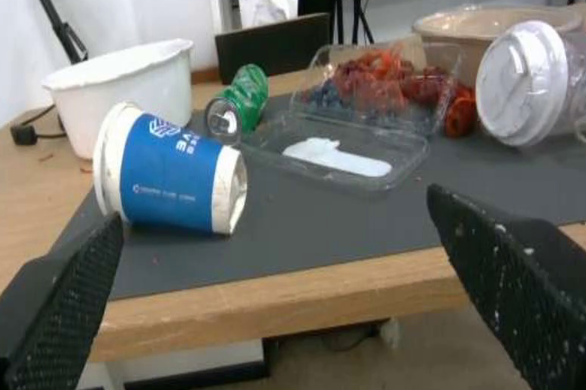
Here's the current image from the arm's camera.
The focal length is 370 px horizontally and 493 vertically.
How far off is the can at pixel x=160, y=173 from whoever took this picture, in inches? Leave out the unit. 12
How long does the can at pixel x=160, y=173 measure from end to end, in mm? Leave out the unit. 135
